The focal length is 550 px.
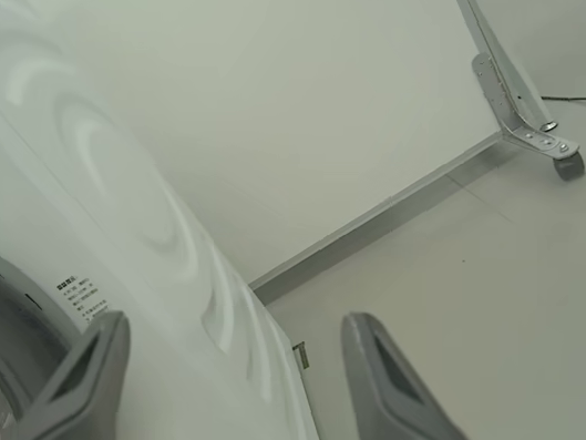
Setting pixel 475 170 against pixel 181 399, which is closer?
pixel 181 399

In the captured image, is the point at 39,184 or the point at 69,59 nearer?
the point at 39,184

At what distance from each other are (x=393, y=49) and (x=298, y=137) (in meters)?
0.204

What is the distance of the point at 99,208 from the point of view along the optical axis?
0.471 metres

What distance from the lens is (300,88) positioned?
3.100ft

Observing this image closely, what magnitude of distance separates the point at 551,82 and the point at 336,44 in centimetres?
56.6

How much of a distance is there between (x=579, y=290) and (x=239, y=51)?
0.597m

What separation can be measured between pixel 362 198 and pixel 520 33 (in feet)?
2.660

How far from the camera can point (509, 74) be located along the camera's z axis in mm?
1018

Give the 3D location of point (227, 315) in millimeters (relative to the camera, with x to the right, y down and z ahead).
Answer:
(-79, 115, 654)

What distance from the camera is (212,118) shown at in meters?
0.935

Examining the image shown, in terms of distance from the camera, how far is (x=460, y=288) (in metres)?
0.868

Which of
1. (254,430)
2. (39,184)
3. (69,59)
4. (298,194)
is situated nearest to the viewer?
(39,184)

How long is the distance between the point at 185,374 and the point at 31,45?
1.280ft

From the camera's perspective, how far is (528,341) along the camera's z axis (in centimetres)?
71.7

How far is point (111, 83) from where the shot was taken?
34.61 inches

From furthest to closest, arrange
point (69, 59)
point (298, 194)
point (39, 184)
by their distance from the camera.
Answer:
point (298, 194) → point (69, 59) → point (39, 184)

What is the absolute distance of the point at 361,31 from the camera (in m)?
0.929

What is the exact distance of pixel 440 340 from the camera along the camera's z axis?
791 mm

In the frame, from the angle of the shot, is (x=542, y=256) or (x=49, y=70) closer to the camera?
(x=49, y=70)

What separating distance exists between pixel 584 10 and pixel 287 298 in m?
1.033

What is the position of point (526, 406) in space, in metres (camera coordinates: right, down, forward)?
(0.260, 0.210, 0.637)

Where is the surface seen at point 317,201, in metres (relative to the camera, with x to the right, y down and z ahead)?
(0.042, -0.034, 1.040)
